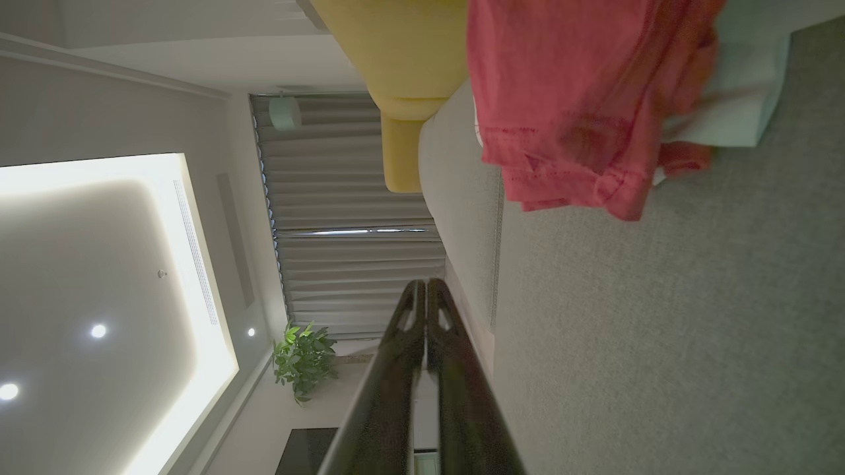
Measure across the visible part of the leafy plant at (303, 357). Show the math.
Actual span ~ 68.2 cm
Edges: (276, 380), (328, 338)
Apparent span = sqrt((328 - 276)**2 + (380 - 338)**2) = 67 px
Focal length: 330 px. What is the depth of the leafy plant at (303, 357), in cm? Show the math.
Depth = focal length * actual span / apparent span = 330 * 68.2 / 67 = 335.9 cm
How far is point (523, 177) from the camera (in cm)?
17.0
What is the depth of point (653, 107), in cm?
10.5
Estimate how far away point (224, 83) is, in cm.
265.2
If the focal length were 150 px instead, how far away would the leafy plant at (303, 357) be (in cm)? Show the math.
Depth = focal length * actual span / apparent span = 150 * 68.2 / 67 = 152.7 cm
